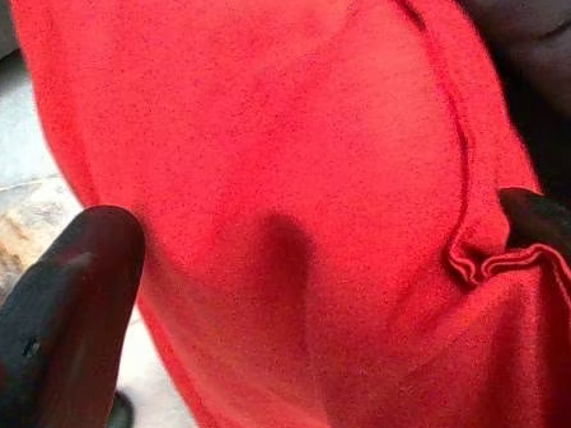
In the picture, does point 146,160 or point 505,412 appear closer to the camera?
point 505,412

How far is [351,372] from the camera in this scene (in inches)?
3.28

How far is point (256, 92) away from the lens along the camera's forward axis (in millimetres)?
91

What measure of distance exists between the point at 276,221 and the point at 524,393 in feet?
0.142

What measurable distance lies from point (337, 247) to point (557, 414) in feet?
0.120

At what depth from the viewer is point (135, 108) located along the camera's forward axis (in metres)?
0.107

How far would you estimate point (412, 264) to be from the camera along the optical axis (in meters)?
0.079

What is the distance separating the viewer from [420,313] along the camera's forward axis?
0.259 ft

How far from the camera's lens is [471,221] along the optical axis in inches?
3.14

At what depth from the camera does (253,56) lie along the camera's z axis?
9.3 centimetres

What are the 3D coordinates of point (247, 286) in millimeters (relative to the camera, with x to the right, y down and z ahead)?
(-7, 13, 93)

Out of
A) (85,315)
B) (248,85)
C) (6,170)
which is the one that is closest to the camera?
(85,315)

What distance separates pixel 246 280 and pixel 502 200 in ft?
0.149

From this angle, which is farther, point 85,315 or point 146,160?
point 146,160

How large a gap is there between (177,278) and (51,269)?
0.033 m

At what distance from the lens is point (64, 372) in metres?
0.063

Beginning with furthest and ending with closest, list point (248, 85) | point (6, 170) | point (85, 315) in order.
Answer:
point (6, 170) → point (248, 85) → point (85, 315)

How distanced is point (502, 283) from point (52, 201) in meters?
0.742

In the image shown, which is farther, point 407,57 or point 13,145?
point 13,145

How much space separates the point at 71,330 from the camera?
65mm

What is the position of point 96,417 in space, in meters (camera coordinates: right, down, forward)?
(-0.029, 0.031, 0.076)

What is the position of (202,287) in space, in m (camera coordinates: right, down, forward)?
(-0.016, 0.014, 0.098)
